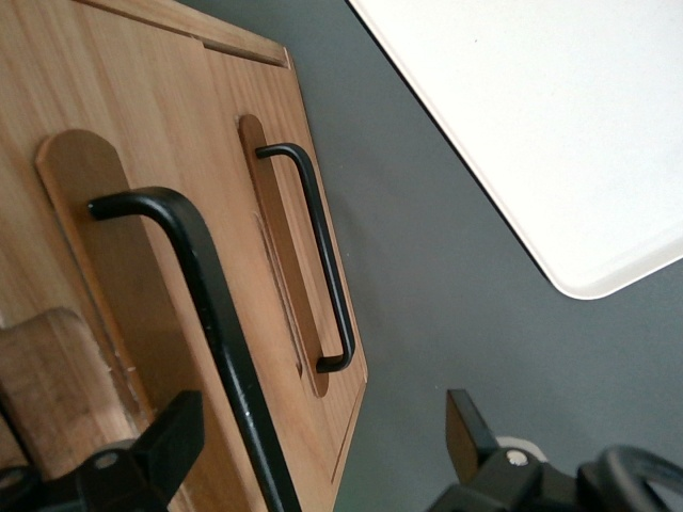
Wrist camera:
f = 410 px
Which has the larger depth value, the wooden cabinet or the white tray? the white tray
